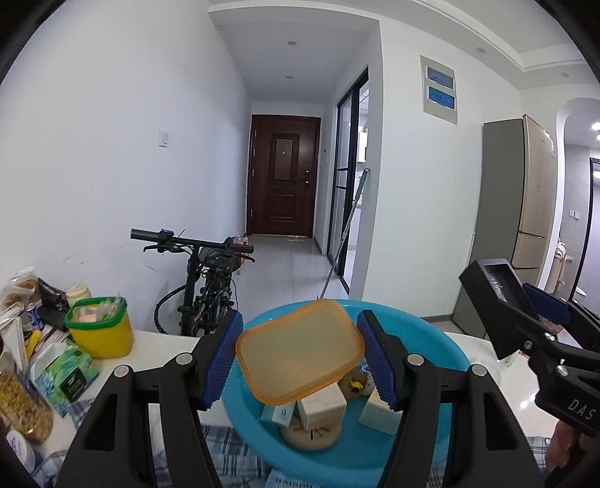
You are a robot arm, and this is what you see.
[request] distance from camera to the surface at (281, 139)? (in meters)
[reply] About 3.68 m
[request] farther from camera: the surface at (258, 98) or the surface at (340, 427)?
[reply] The surface at (258, 98)
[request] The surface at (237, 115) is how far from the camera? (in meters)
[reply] About 2.52 m
